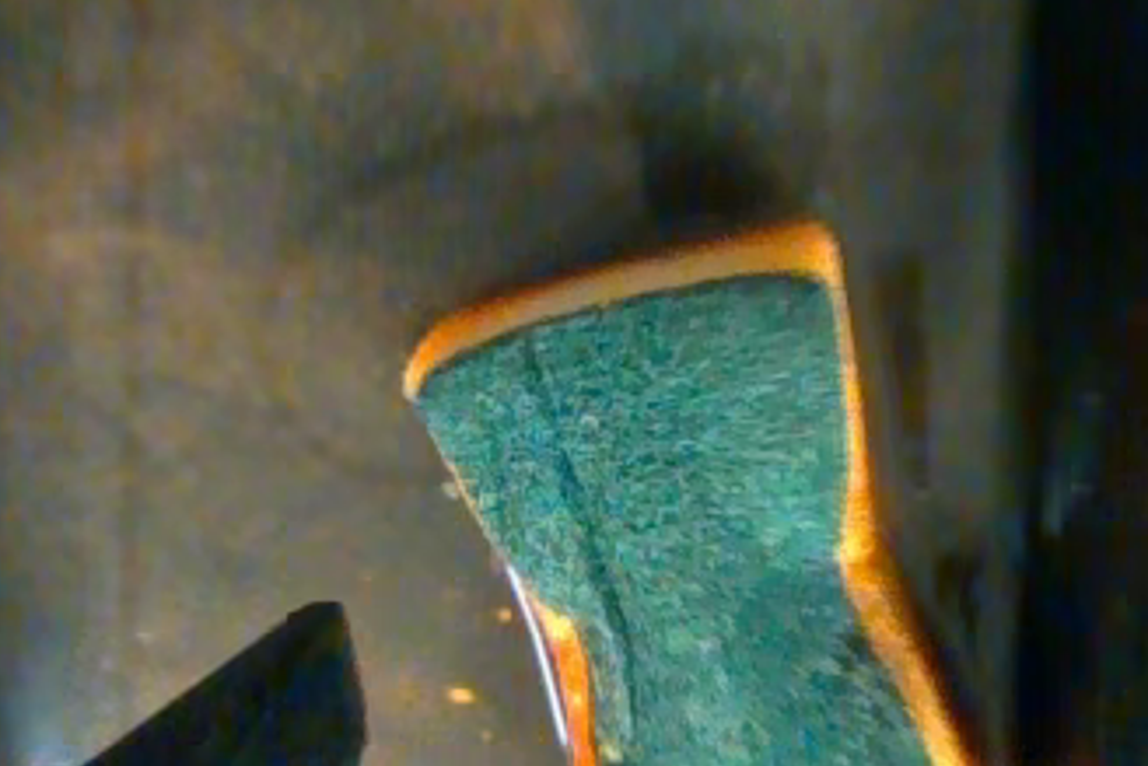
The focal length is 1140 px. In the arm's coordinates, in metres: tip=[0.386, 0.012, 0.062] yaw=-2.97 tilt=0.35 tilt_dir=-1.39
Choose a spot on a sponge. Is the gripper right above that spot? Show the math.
Sponge: pixel (638, 396)
Where the gripper would land: (734, 492)
Error right in the image: about -0.011 m
Error up in the image: about 0.012 m
Image right, in the arm's axes = (cos(yaw), sin(yaw)) = (cos(-2.97), sin(-2.97)) = (-0.985, -0.171)
Image up, in the arm's axes = (-sin(yaw), cos(yaw)) = (0.171, -0.985)
Move = error right * image right + error up * image up = -0.011 * (-0.985, -0.171) + 0.012 * (0.171, -0.985) = (0.013, -0.010) m
New position = tip + move = (0.386, 0.012) + (0.013, -0.010) = (0.399, 0.002) m
Distance to move = sqrt(0.013^2 + (-0.010)^2) = 0.016 m
Lined up (within 0.02 m)? 0.016 < 0.02, so yes
